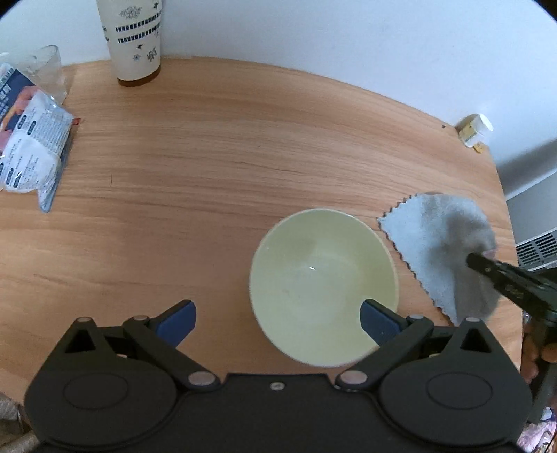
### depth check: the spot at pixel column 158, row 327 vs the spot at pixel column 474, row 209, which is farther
The spot at pixel column 474, row 209.

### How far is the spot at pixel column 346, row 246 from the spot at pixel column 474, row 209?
About 0.281 meters.

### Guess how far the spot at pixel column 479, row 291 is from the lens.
About 0.271 meters.

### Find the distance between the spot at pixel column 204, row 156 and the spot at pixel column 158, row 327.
About 0.208 meters.

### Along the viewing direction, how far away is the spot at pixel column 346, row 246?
About 0.208 meters.

